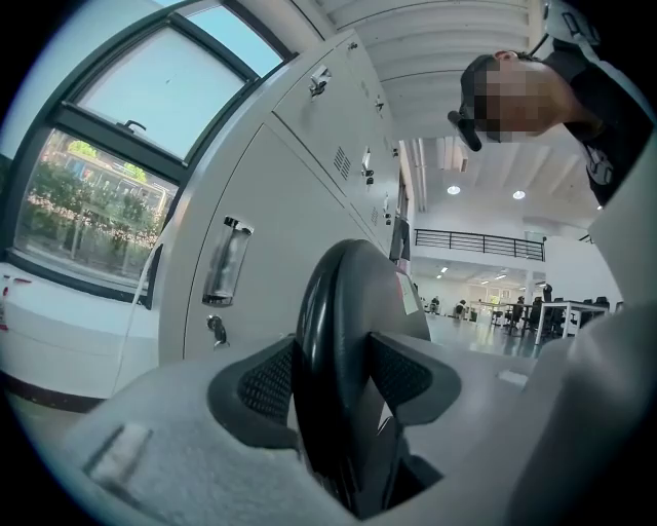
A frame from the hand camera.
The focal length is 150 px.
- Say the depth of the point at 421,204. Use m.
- 6.58 m.
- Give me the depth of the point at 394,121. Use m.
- 1.50 m.
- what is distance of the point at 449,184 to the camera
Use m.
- 5.13 m.
